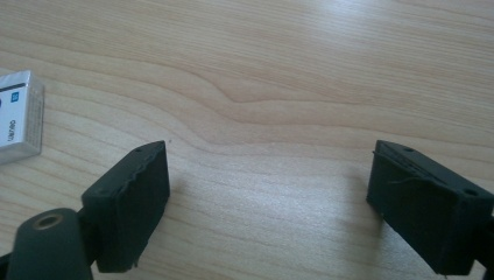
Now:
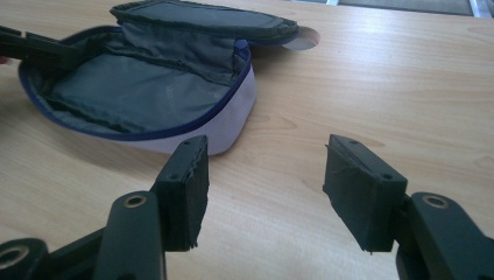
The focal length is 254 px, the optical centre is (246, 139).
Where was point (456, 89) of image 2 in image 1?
out of view
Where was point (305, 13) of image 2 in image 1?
out of view
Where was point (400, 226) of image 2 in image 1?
on the gripper
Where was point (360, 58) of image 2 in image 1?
out of view
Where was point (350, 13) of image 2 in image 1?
out of view
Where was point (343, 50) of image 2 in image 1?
out of view
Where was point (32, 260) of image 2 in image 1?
on the gripper
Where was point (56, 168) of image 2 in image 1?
out of view
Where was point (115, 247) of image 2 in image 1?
on the gripper
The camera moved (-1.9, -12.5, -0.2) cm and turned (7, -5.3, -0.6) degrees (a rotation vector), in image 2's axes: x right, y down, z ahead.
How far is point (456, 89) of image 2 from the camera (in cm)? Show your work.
Same point in image 1: out of view, so can't triangulate
Depth by eye ≈ 23.3 cm
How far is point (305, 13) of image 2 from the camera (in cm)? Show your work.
Same point in image 1: out of view, so can't triangulate
Depth by eye ≈ 33.0 cm
